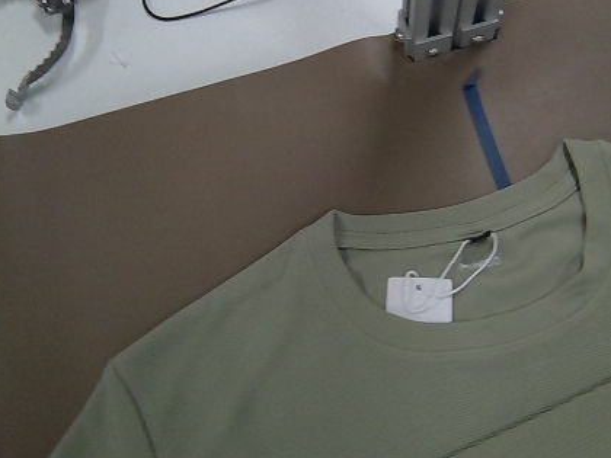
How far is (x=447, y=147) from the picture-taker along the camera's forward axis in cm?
45.6

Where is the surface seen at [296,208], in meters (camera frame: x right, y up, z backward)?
(-0.006, 0.014, -0.455)

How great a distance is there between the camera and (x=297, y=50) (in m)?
0.622

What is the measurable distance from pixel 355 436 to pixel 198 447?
94mm

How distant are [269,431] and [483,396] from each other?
129 millimetres

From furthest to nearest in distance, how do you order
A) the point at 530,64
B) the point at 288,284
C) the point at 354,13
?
the point at 354,13 → the point at 530,64 → the point at 288,284

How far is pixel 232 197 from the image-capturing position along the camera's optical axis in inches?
18.22

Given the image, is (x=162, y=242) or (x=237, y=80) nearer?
(x=162, y=242)

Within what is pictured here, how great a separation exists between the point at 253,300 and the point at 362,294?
0.070 m

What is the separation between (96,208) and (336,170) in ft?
0.555

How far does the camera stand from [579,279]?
1.361ft

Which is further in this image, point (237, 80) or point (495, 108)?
point (237, 80)

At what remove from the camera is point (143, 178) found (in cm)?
47.5

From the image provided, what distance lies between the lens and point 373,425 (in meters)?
0.401

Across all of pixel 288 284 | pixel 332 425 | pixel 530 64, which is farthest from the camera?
pixel 530 64

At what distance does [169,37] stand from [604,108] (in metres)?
0.398

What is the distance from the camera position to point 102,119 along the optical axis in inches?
19.48

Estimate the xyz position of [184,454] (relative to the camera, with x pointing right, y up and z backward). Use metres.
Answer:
(-0.072, -0.135, -0.409)

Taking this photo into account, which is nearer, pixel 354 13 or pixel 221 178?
pixel 221 178

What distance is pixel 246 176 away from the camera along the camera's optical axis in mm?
467

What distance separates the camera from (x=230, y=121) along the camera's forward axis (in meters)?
0.482

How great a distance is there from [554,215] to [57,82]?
1.520 feet

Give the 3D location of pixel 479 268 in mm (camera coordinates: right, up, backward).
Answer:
(110, -25, -425)
